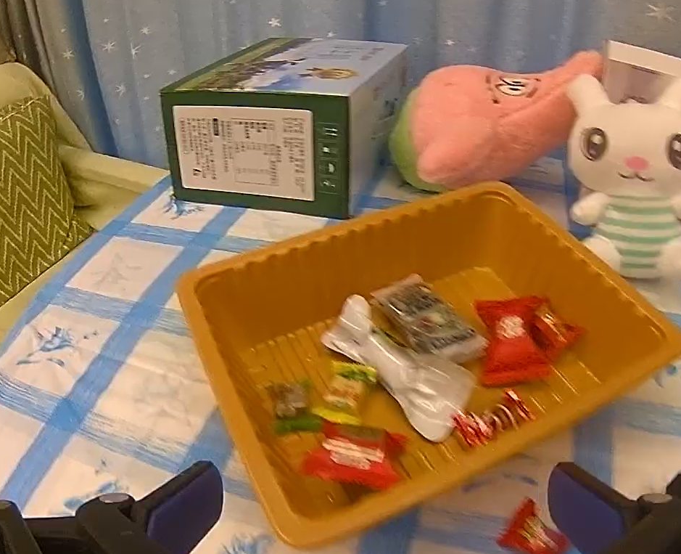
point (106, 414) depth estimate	0.348 m
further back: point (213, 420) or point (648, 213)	point (648, 213)
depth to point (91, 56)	1.172 m
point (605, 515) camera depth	0.093 m
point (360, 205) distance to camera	0.561 m
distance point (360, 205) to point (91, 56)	1.010 m
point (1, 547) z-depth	0.074 m
